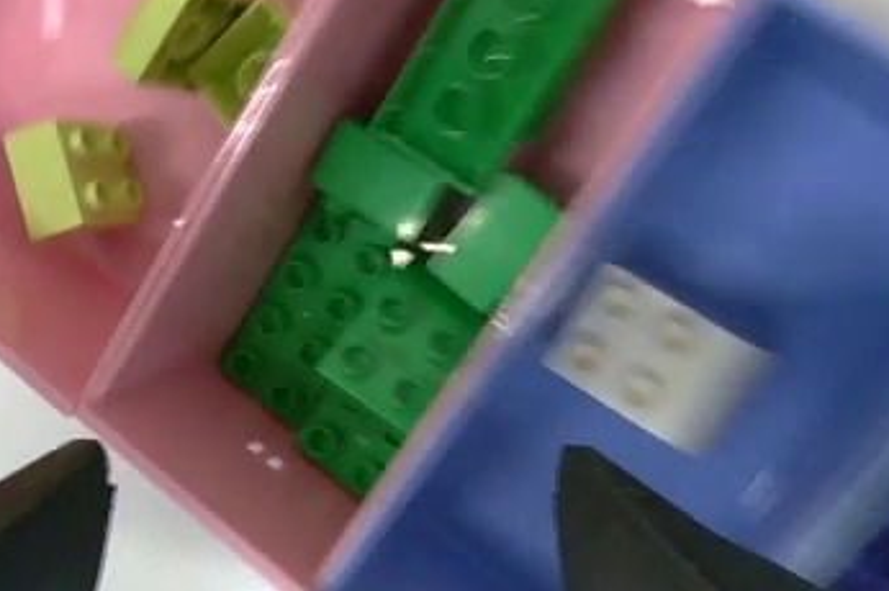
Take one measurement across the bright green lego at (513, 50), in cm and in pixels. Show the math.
Real size ≈ 3.5 cm
Edge pixels: (443, 7), (565, 83)
Size in pixels = √((565 - 443)² + (83 - 7)²) = 144 px
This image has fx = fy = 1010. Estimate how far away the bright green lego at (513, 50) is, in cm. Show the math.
Depth = focal length · real size / size in pixels = 1010 · 3.5 / 144 = 24.5 cm
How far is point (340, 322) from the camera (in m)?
0.283
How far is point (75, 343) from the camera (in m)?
0.273
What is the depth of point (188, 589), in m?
0.331
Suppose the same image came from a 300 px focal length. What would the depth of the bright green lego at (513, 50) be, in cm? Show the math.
Depth = focal length · real size / size in pixels = 300 · 3.5 / 144 = 7.3 cm
